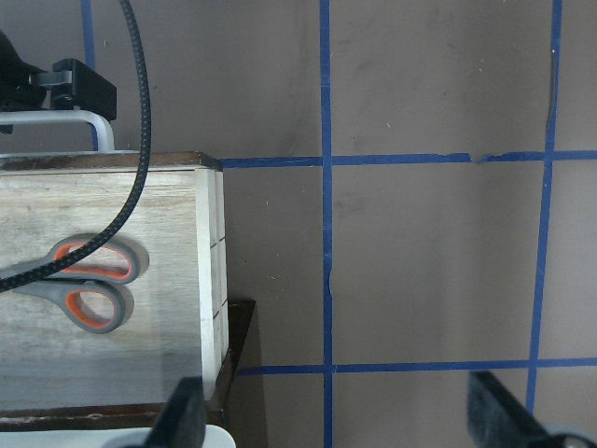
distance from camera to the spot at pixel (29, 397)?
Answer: 0.365 metres.
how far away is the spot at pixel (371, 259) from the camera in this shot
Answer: 0.480 metres.
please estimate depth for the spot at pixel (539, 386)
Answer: 0.506 metres.
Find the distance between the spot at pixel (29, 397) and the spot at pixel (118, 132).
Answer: 0.263 metres.
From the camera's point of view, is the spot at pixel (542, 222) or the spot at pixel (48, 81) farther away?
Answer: The spot at pixel (542, 222).
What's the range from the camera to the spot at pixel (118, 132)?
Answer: 0.456 metres.
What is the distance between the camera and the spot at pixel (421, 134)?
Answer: 0.456 metres.
